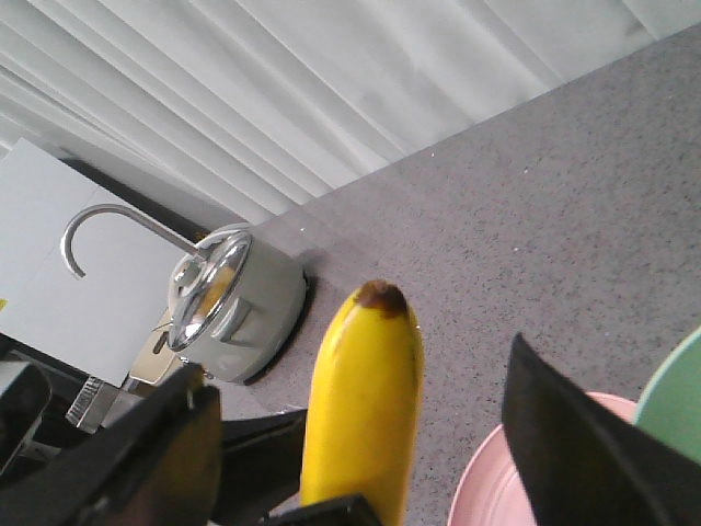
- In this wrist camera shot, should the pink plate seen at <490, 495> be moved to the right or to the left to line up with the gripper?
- Left
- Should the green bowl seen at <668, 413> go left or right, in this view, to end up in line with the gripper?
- Left
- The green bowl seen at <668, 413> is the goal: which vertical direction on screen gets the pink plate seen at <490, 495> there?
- Up
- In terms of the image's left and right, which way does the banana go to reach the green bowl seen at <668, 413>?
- Right
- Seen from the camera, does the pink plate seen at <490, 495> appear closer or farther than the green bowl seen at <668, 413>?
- Farther
